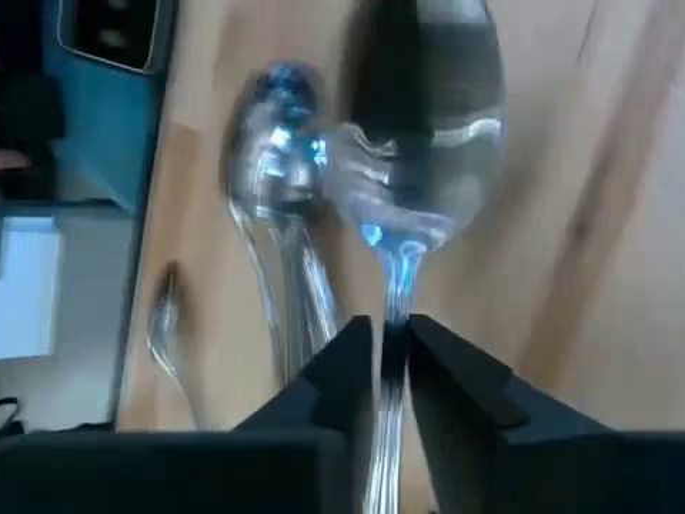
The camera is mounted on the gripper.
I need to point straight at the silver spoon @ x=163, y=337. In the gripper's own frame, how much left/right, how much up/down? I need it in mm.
Left 106 mm and down 66 mm

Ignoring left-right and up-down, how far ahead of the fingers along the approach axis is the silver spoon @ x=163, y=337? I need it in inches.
4.4 in

